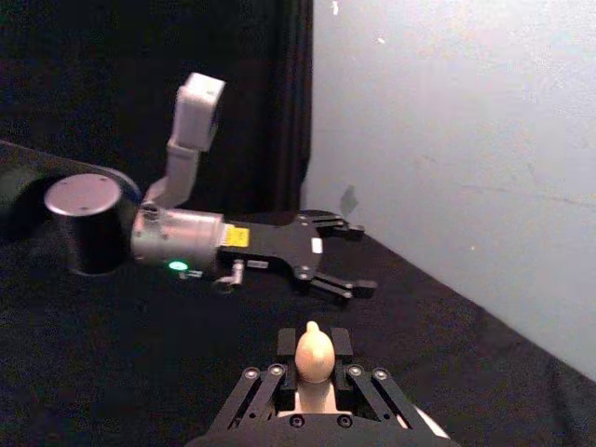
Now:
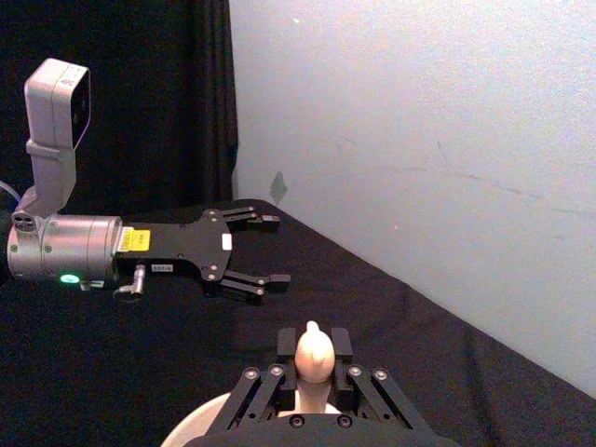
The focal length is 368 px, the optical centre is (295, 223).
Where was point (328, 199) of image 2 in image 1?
[400, 215]
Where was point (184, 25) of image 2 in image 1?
[270, 42]
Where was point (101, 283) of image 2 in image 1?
[199, 273]
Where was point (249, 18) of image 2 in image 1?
[333, 36]
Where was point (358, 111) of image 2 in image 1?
[440, 129]
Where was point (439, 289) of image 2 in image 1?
[517, 315]
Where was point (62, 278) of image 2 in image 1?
[171, 265]
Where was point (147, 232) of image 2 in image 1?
[246, 230]
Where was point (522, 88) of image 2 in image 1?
out of view
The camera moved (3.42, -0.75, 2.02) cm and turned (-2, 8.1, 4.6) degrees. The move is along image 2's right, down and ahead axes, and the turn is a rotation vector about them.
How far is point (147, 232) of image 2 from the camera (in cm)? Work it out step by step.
Match in image 1: (246, 230)
Lens distortion: small
Corrected for the turn = (246, 230) rotated by (2, -8.1, -4.6) degrees = (192, 223)
Shift in x = 192 - 147 = 45 px
Pixels from centre = 192 - 295 = -103 px
Depth = (focal length * move right - pixels from centre * move ahead) / shift = (368 * 3.42 - (-103) * 2.02) / 45 = (1258.56 - (-208.06)) / 45 = 1466.62 / 45 = 32.6 cm
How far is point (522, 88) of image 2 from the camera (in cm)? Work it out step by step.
Match in image 1: out of view, so can't triangulate
Depth by eye ~ 36.4 cm
